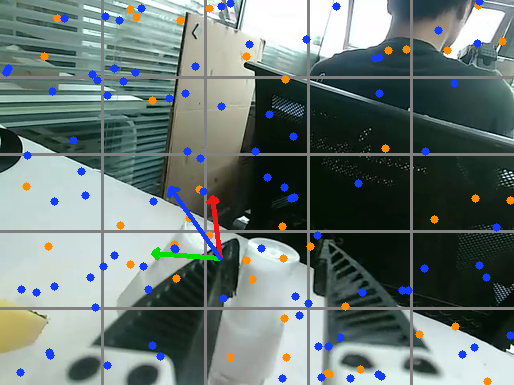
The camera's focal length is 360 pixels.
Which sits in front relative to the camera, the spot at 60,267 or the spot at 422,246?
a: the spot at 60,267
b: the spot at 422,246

a

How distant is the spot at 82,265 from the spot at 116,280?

4 cm.

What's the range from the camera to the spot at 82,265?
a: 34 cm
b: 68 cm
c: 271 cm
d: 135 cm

a

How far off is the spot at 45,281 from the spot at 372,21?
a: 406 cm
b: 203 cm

b

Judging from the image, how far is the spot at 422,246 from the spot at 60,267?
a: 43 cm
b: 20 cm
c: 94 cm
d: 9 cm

a

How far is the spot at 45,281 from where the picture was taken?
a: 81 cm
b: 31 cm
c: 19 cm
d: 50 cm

b

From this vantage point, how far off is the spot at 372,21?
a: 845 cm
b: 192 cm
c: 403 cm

b

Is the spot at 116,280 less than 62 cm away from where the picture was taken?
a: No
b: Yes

b

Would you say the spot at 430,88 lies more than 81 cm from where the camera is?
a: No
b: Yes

a

